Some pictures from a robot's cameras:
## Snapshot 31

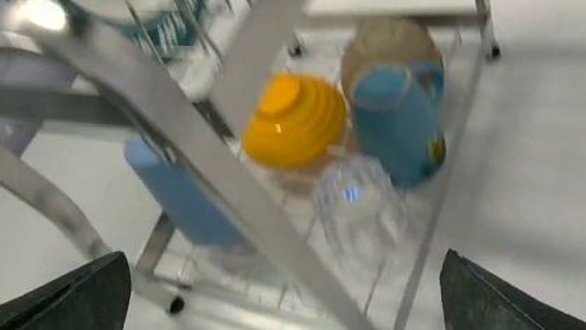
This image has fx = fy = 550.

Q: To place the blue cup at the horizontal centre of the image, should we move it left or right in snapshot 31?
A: left
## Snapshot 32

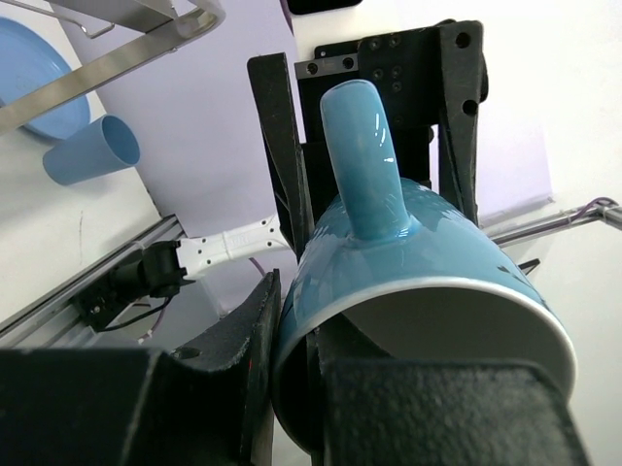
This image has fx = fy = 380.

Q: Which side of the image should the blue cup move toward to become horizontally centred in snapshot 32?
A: right
